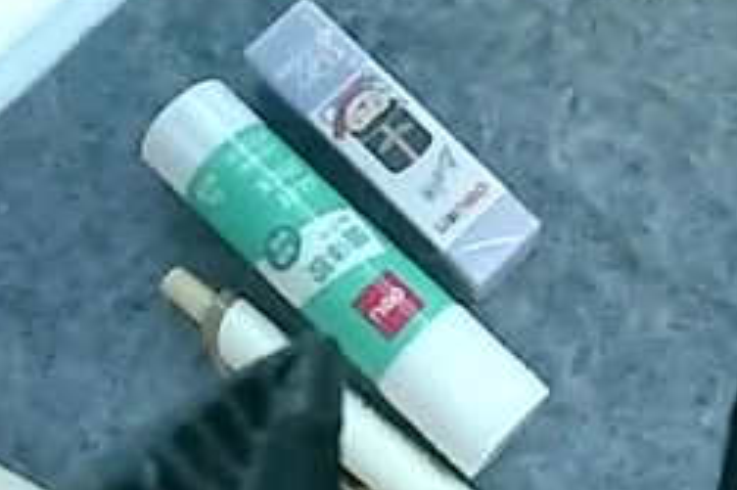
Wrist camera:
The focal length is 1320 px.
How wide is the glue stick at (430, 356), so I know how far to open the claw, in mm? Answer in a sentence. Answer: The glue stick at (430, 356) has a width of 18 mm.
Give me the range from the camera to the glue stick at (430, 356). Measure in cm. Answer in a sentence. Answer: The distance from the camera to the glue stick at (430, 356) is 21.5 cm.
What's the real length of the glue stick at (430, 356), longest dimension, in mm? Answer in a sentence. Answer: The physical length of the glue stick at (430, 356) comes to roughly 81 mm.
